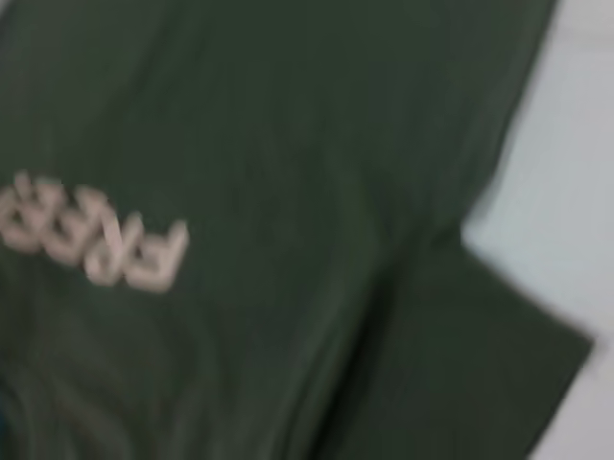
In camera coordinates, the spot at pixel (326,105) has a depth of 0.435 m.
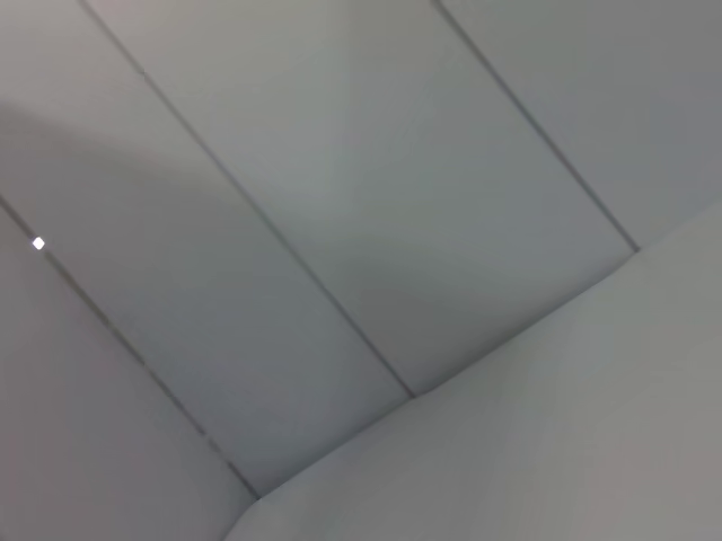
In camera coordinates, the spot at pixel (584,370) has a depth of 0.695 m.
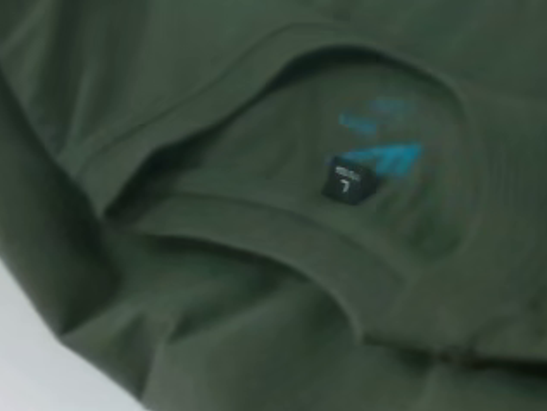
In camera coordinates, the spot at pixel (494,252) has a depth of 0.293 m.
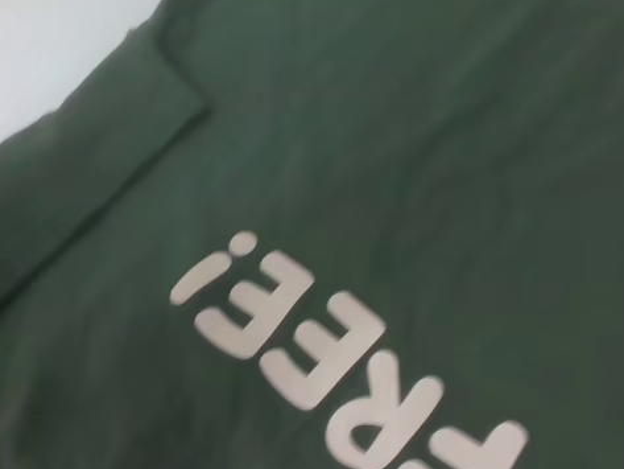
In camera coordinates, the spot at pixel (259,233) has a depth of 0.396 m.
